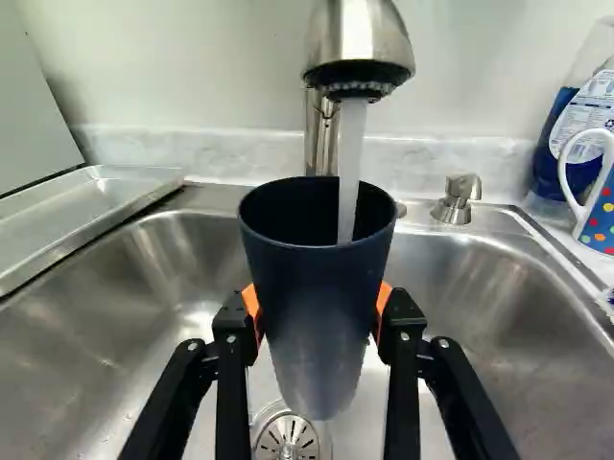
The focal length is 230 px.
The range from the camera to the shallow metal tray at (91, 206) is 370 mm.
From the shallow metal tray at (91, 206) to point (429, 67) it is 570 mm.
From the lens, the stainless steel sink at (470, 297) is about 310 mm away.
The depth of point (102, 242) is 288 mm.
